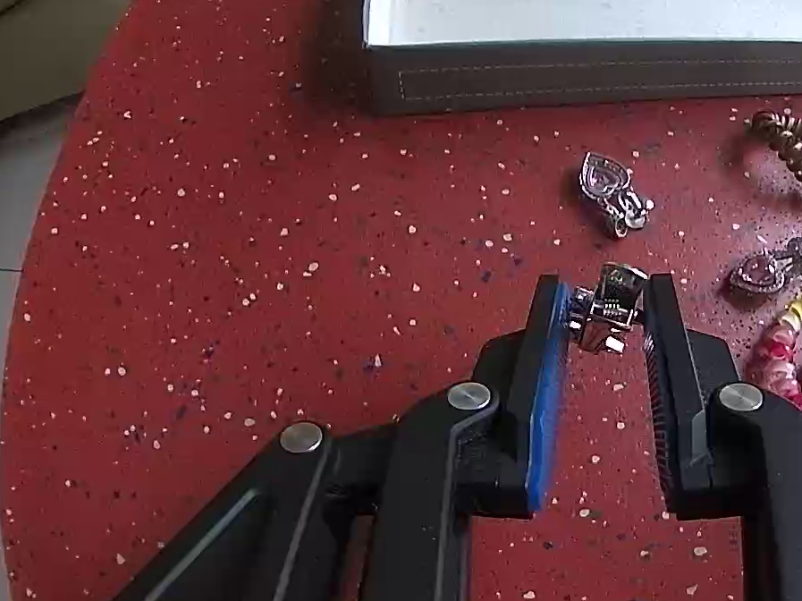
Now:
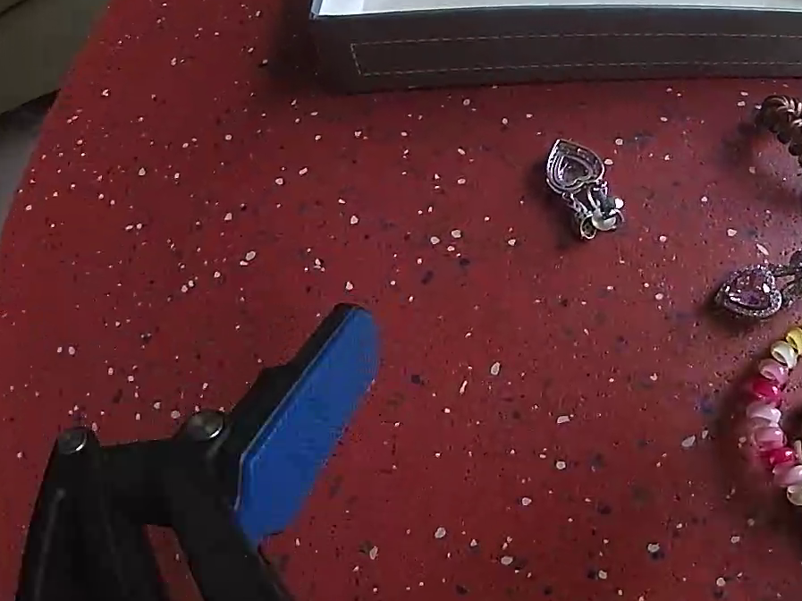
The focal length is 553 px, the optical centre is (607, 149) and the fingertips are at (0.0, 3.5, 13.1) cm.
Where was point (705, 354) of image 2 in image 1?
[725, 326]
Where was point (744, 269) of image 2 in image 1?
[750, 255]
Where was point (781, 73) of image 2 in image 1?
[763, 92]
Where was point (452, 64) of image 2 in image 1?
[488, 90]
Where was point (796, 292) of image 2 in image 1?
[794, 271]
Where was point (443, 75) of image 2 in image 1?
[479, 99]
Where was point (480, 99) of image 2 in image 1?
[511, 119]
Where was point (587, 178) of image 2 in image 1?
[616, 185]
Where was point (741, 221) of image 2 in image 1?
[742, 217]
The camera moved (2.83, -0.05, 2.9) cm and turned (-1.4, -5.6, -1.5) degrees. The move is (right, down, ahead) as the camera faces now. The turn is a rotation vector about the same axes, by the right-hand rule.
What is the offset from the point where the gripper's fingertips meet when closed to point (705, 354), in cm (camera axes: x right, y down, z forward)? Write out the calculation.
Same point in image 1: (725, 326)
Lens distortion: small
Without the rotation = (725, 326) rotated by (1.4, 5.6, 1.5) degrees = (777, 319)
Disparity in x = 777 - 705 = 72 px
Pixels from centre = 777 - 607 = 170 px
Depth = (focal length · move right - pixels from centre · move ahead) / disparity = (553 · 2.83 - 170 · 2.9) / 72 = (1564.99 - 493) / 72 = 1071.99 / 72 = 14.9 cm
Right of the camera ≈ 2.8 cm
Down from the camera ≈ 5.9 cm
From the fingertips = (right, down, depth) - fingertips = (2.8, 5.9, 14.9) - (0.0, 3.5, 13.1) = (2.8, 2.4, 1.8) cm
If I closed now, would that point be between the fingertips? no
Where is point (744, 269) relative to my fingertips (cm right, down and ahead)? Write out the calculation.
Same point in image 1: (750, 255)
Lens distortion: small
Without the rotation = (750, 255) rotated by (1.4, 5.6, 1.5) degrees = (806, 249)
Disparity in x = 806 - 744 = 62 px
Pixels from centre = 806 - 607 = 199 px
Depth = (focal length · move right - pixels from centre · move ahead) / disparity = (553 · 2.83 - 199 · 2.9) / 62 = (1564.99 - 577.1) / 62 = 987.89 / 62 = 15.9 cm
Right of the camera ≈ 4.1 cm
Down from the camera ≈ 3.6 cm
From the fingertips = (right, down, depth) - fingertips = (4.1, 3.6, 15.9) - (0.0, 3.5, 13.1) = (4.1, 0.1, 2.8) cm
If I closed now, would that point be between the fingertips? no
